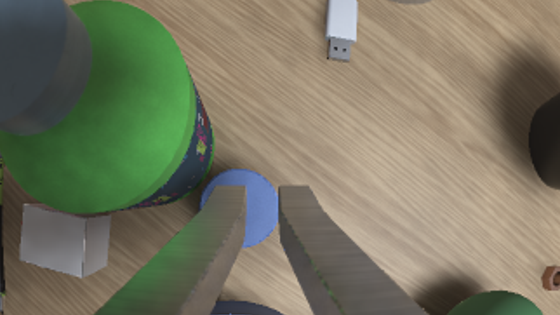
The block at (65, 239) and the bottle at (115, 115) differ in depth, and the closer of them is the bottle.
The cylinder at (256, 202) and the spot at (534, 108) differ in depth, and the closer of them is the cylinder at (256, 202).
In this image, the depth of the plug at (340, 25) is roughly 199 millimeters.
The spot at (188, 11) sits 200 millimeters from the camera.
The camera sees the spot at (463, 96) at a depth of 212 millimeters.
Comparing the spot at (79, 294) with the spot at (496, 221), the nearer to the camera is the spot at (79, 294).
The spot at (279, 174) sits 196 millimeters from the camera.
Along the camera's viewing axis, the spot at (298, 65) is 203 millimeters out.
